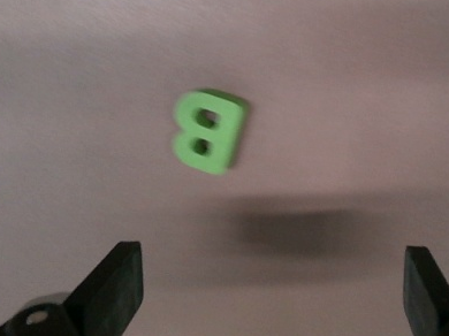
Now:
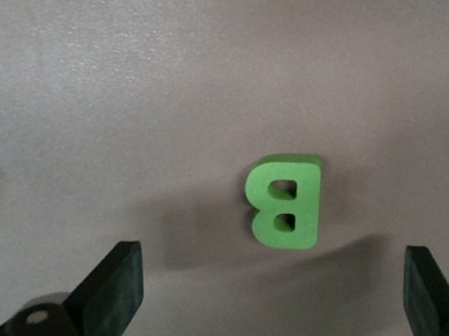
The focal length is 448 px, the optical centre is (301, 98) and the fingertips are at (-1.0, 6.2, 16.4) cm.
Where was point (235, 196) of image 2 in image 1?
[167, 112]
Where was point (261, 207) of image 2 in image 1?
[184, 128]
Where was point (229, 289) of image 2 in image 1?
[142, 190]
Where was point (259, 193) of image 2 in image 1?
[186, 116]
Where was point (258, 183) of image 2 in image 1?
[189, 107]
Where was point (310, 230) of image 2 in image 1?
[221, 159]
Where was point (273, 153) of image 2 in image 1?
[210, 87]
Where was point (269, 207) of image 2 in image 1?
[191, 130]
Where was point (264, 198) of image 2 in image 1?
[189, 121]
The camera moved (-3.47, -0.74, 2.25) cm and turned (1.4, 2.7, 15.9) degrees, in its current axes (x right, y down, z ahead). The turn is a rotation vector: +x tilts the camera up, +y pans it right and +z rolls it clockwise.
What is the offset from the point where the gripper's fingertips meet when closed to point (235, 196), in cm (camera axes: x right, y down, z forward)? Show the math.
In image 1: (167, 112)
Lens distortion: small
With the camera's turn undone = (167, 112) rotated by (-1.4, -2.7, -15.9) degrees = (154, 163)
Shift in x = 154 − 235 = -81 px
Pixels from centre = 154 − 301 = -147 px
Depth = (focal length × move right − pixels from centre × move ahead) / shift = (448 × (-3.47) − (-147) × 2.25) / (-81) = (-1554.56 − (-330.75)) / (-81) = -1223.81 / (-81) = 15.1 cm
Right of the camera = (x − centre x) × depth / focal length = (235 − 301) × 15.1 / 448 = -2.2 cm
Down from the camera = (y − centre y) × depth / focal length = (196 − 98) × 15.1 / 448 = 3.3 cm
Offset = (right, down, depth) − fingertips = (-2.2, 3.3, 15.1) − (-1.0, 6.2, 16.4) = (-1.2, -2.9, -1.3) cm
Between the fingers? no
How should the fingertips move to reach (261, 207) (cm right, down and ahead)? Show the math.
In image 1: (184, 128)
Lens distortion: small
With the camera's turn undone = (184, 128) rotated by (-1.4, -2.7, -15.9) degrees = (176, 174)
Shift in x = 176 − 261 = -85 px
Pixels from centre = 176 − 301 = -125 px
Depth = (focal length × move right − pixels from centre × move ahead) / shift = (448 × (-3.47) − (-125) × 2.25) / (-85) = (-1554.56 − (-281.25)) / (-85) = -1273.31 / (-85) = 15.0 cm
Right of the camera = (x − centre x) × depth / focal length = (261 − 301) × 15.0 / 448 = -1.3 cm
Down from the camera = (y − centre y) × depth / focal length = (207 − 98) × 15.0 / 448 = 3.6 cm
Offset = (right, down, depth) − fingertips = (-1.3, 3.6, 15.0) − (-1.0, 6.2, 16.4) = (-0.3, -2.6, -1.4) cm
Between the fingers? no
